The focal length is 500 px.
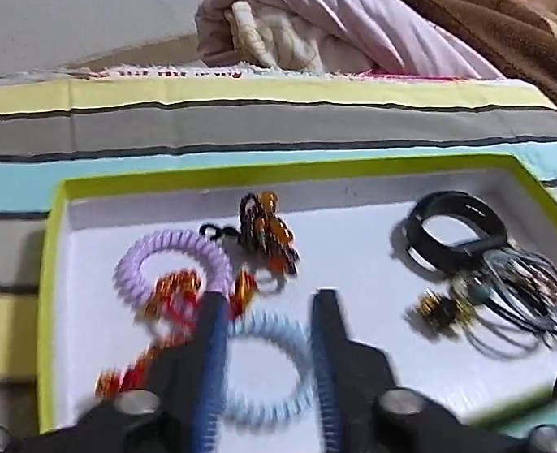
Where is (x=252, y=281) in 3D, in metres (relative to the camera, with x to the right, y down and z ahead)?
(-0.011, 0.023, 0.207)

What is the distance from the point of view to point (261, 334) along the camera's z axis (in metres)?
0.219

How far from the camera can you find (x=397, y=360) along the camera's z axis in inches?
8.74

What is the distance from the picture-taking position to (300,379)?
0.676ft

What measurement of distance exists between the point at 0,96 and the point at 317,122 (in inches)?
9.53

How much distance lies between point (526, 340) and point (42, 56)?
4.120ft

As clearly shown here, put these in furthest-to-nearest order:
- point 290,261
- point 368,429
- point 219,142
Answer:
1. point 219,142
2. point 290,261
3. point 368,429

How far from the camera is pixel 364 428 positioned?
80 millimetres

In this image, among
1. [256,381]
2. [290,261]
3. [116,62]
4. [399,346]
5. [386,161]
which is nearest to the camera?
[256,381]

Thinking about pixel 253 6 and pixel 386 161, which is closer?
pixel 386 161

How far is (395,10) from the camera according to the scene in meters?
0.584

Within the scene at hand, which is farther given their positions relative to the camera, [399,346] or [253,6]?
[253,6]

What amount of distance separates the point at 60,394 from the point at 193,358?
0.108 metres

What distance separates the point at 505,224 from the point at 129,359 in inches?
9.50

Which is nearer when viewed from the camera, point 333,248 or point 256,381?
point 256,381

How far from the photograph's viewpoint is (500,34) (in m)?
0.623

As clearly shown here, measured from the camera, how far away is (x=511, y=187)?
309 millimetres

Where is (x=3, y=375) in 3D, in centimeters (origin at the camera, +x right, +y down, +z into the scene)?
(-11.6, 6.7, 18.4)

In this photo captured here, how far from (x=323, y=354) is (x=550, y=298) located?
0.214 m

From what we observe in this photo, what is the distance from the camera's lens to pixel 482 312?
9.75 inches

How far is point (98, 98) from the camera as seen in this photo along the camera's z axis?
0.340m

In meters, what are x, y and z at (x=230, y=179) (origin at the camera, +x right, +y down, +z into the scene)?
(-0.025, -0.024, 0.261)

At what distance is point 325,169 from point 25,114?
21.5cm
